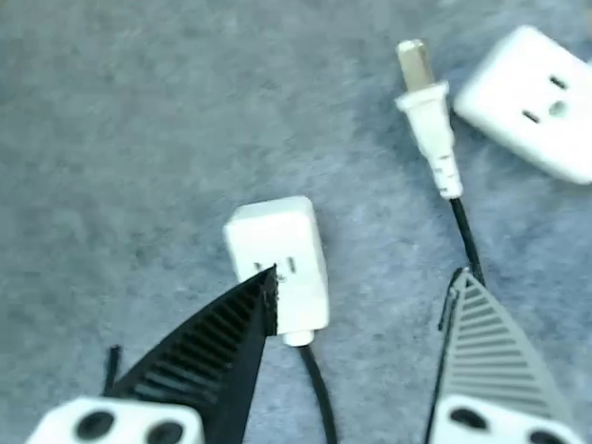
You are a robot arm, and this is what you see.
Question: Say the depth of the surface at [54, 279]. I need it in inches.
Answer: 7.3 inches

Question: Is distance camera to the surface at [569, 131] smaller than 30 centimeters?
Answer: yes

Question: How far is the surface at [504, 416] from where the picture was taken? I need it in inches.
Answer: 2.9 inches

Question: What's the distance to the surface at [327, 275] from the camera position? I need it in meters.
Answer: 0.166 meters

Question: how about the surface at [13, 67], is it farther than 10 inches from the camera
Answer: no

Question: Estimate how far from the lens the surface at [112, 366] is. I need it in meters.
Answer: 0.191 meters

